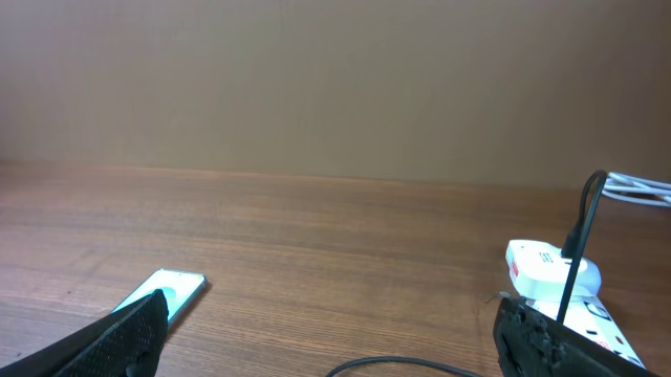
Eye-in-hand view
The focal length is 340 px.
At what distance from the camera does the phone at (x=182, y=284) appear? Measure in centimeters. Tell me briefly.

Around 37.5 centimetres.

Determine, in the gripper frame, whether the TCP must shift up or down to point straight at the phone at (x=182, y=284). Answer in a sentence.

You'd move down.

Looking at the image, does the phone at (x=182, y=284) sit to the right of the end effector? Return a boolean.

false

